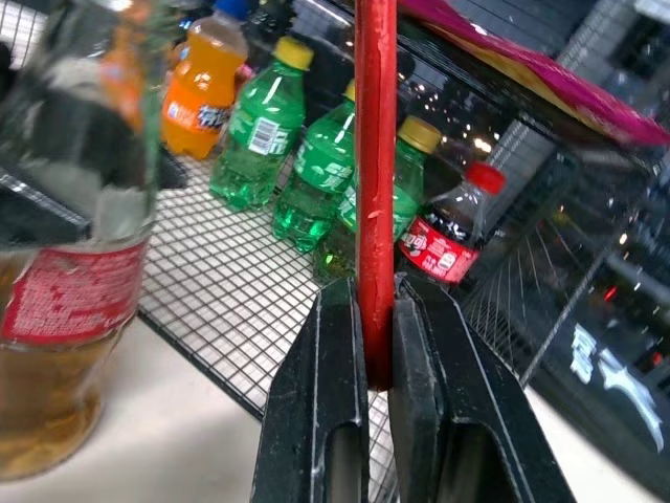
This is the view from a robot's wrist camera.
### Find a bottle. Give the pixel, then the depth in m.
[63, 261], 0.11 m

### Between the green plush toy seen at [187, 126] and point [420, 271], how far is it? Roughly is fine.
no green plush toy in this image

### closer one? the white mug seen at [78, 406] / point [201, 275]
no white mug in this image

